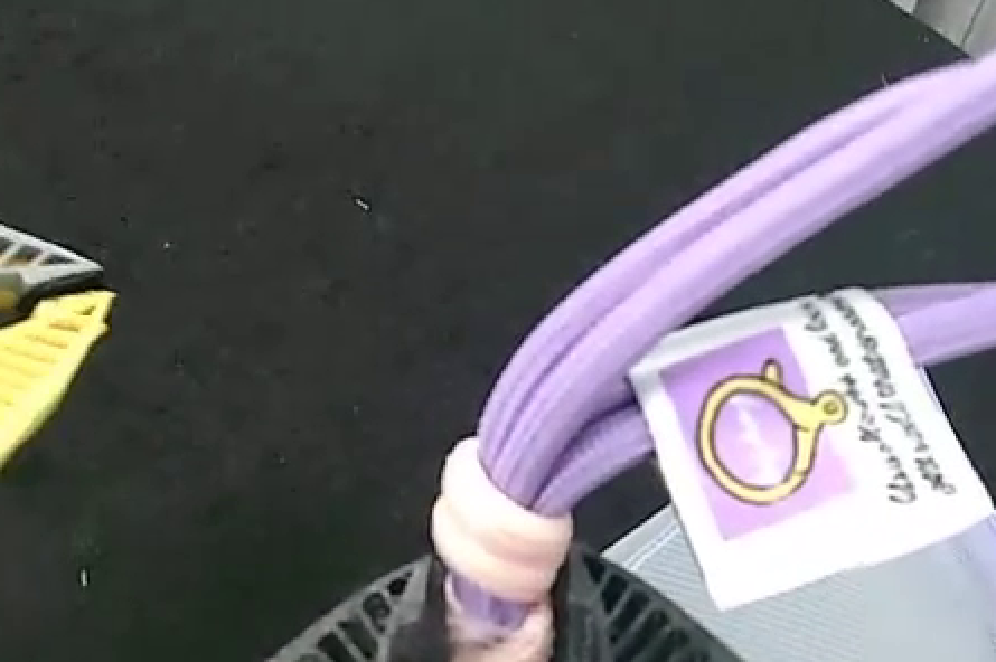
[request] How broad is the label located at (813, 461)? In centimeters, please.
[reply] 3.0 centimeters
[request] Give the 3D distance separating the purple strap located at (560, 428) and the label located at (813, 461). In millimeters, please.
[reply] 28 millimeters
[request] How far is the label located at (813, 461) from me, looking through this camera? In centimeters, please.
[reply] 10.8 centimeters
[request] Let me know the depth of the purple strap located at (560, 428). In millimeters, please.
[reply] 113 millimeters
